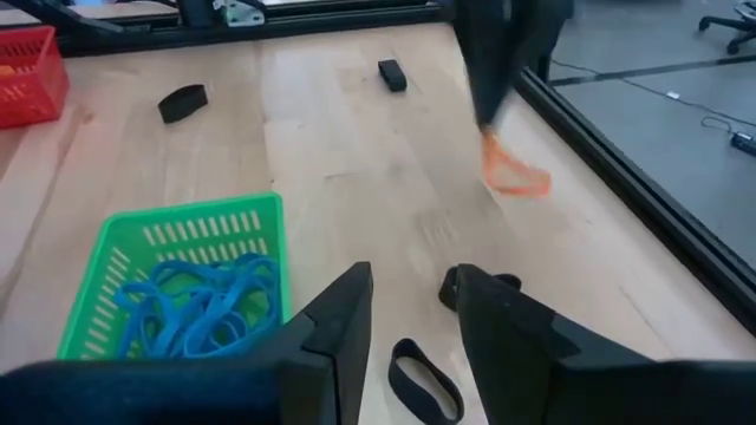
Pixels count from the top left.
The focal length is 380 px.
> Is the small black block at [392, 74] within a radius of 0.8 meters around the gripper fingertips? True or false?
true
> Along the gripper's pointing direction, how far is the fingertip plane from the green basket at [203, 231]?
0.144 meters
> Q: lateral offset of the green basket from the end effector's fingertips.
0.131 meters to the left
